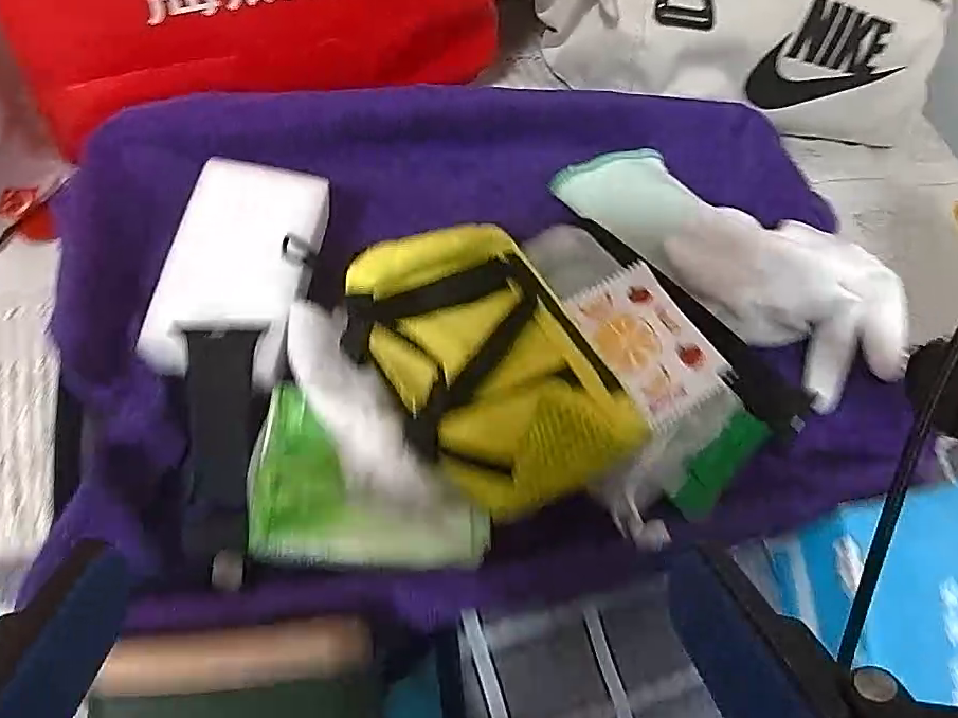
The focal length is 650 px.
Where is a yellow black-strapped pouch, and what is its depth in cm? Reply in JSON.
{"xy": [501, 387], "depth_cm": 19.9}
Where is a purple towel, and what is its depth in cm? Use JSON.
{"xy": [418, 158], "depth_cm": 29.2}
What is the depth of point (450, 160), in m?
0.294
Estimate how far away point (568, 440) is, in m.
0.188
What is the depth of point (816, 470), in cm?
21.3
